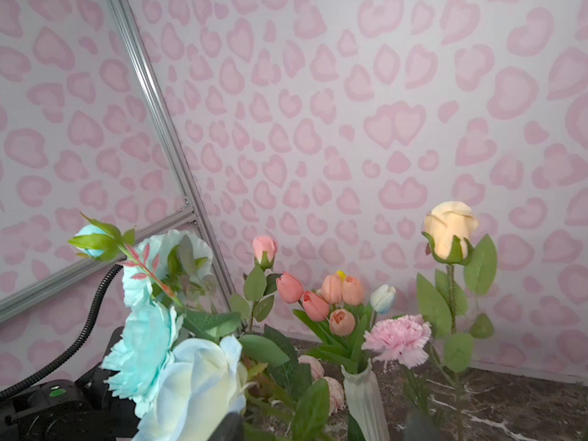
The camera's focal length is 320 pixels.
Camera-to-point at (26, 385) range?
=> The camera sees the point at (26, 385) at a depth of 14.5 inches.
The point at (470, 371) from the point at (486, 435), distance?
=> The distance of the point at (470, 371) from the point at (486, 435) is about 5.5 inches.
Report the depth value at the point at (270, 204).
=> The point at (270, 204) lies at roughly 33.3 inches from the camera.
